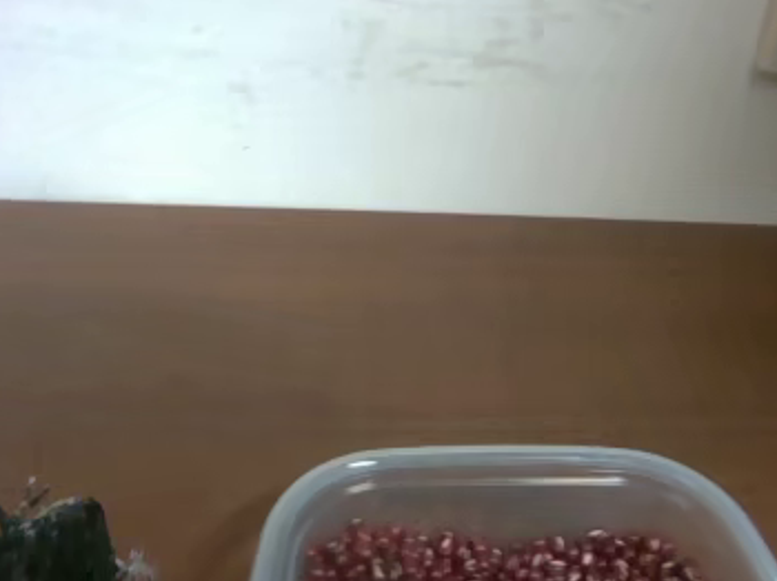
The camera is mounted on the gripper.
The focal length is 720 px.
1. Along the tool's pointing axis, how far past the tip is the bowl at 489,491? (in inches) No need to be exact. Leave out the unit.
5
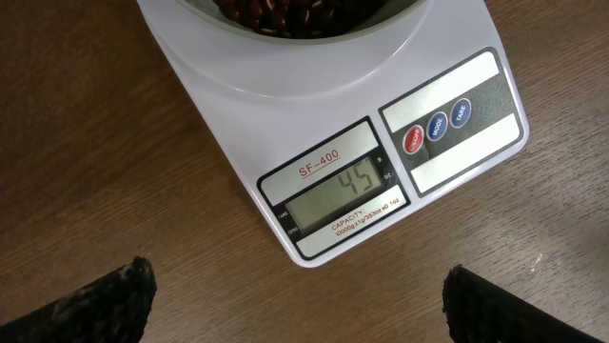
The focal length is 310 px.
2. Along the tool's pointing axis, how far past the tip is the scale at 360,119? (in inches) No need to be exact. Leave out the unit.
3
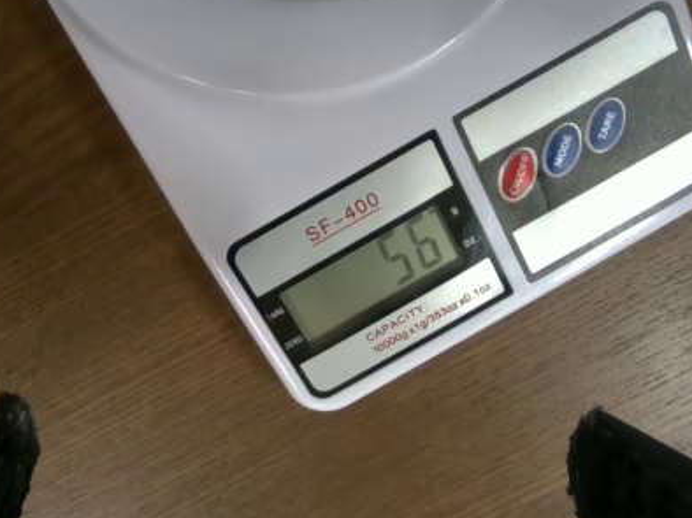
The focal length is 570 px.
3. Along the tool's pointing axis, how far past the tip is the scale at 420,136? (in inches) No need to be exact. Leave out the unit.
3
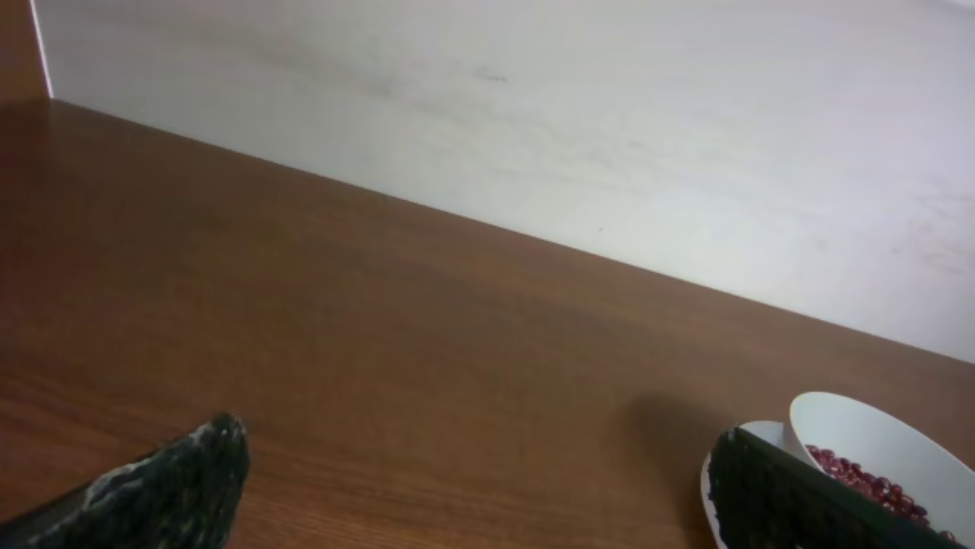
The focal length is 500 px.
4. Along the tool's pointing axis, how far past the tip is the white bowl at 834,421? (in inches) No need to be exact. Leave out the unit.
7
